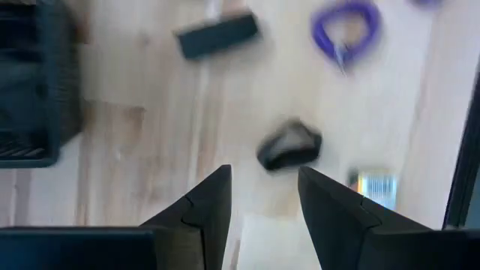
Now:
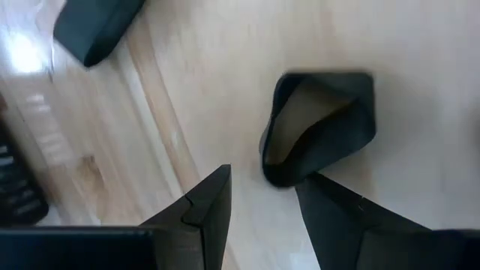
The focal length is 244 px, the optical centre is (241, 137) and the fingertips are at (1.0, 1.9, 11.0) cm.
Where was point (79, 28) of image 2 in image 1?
[200, 42]
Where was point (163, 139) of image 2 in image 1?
[202, 122]
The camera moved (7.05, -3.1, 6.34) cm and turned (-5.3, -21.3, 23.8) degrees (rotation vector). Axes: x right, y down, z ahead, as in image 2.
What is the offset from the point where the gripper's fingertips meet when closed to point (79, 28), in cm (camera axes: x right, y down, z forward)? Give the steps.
In image 1: (200, 42)
Lens distortion: small
Corrected for the turn = (200, 42) rotated by (5.3, 21.3, -23.8) degrees = (249, 25)
Disparity in x = 249 - 79 = 170 px
Pixels from centre = 249 - 241 = 8 px
Depth = (focal length * move right - pixels from centre * move ahead) / disparity = (244 * 7.05 - 8 * 6.34) / 170 = (1720.2 - 50.72) / 170 = 1669.48 / 170 = 9.8 cm
Right of the camera = (x - centre x) * depth / focal length = (79 - 241) * 9.8 / 244 = -6.5 cm
Down from the camera = (y - centre y) * depth / focal length = (28 - 137) * 9.8 / 244 = -4.4 cm
From the fingertips = (right, down, depth) - fingertips = (-6.5, -4.4, 9.8) - (1.0, 1.9, 11.0) = (-7.5, -6.3, -1.2) cm
Between the fingers? no
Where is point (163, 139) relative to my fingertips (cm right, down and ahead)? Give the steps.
In image 1: (202, 122)
Lens distortion: small
Corrected for the turn = (202, 122) rotated by (5.3, 21.3, -23.8) degrees = (284, 98)
Disparity in x = 284 - 163 = 121 px
Pixels from centre = 284 - 241 = 43 px
Depth = (focal length * move right - pixels from centre * move ahead) / disparity = (244 * 7.05 - 43 * 6.34) / 121 = (1720.2 - 272.62) / 121 = 1447.58 / 121 = 12.0 cm
Right of the camera = (x - centre x) * depth / focal length = (163 - 241) * 12.0 / 244 = -3.8 cm
Down from the camera = (y - centre y) * depth / focal length = (139 - 137) * 12.0 / 244 = 0.1 cm
From the fingertips = (right, down, depth) - fingertips = (-3.8, 0.1, 12.0) - (1.0, 1.9, 11.0) = (-4.8, -1.8, 1.0) cm
Between the fingers? no
